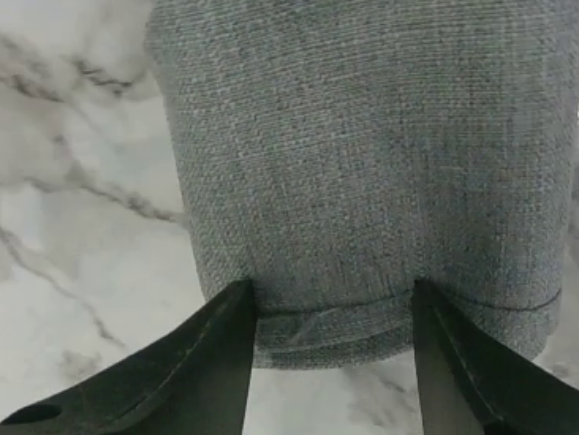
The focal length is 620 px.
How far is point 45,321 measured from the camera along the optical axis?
0.197 m

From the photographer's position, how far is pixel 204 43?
0.422 feet

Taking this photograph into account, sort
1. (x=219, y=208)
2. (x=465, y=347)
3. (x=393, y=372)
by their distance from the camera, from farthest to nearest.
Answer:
(x=393, y=372) > (x=219, y=208) > (x=465, y=347)

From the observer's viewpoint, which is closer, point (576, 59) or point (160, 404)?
point (160, 404)

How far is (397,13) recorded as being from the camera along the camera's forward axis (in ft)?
0.388

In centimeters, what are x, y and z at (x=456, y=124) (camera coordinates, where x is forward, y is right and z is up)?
(12.3, 3.4, 1.9)

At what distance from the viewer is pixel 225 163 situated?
0.140 m

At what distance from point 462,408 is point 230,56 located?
0.083 metres

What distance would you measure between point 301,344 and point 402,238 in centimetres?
3.9

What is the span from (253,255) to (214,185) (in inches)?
0.74

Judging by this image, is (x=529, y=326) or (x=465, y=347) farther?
(x=529, y=326)

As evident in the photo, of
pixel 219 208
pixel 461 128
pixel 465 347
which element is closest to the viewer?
pixel 465 347

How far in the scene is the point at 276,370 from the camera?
182 mm

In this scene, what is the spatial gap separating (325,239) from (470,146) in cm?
3.9

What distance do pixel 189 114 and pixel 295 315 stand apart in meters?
0.054

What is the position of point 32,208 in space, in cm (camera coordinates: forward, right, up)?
(17.9, -7.0, 0.3)

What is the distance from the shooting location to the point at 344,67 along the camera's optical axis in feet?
0.408

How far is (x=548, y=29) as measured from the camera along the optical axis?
110 mm

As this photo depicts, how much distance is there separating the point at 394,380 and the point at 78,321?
96 millimetres

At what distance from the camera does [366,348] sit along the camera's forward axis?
15.6cm

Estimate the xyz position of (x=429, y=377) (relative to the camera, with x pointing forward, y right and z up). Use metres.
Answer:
(0.116, 0.027, -0.030)

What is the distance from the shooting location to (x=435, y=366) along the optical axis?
0.107m
